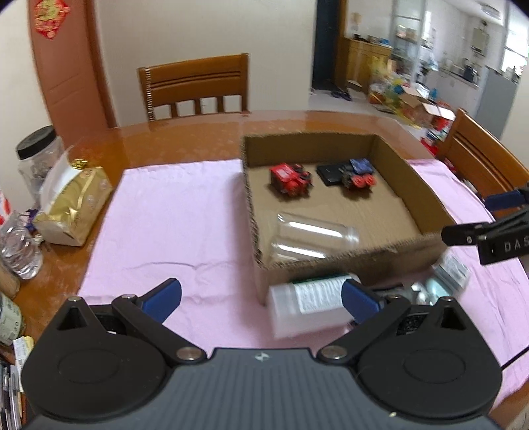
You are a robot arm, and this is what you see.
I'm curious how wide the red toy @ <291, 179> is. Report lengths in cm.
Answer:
6 cm
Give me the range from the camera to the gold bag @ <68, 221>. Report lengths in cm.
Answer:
27 cm
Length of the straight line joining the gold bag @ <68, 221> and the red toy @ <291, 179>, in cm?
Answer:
33 cm
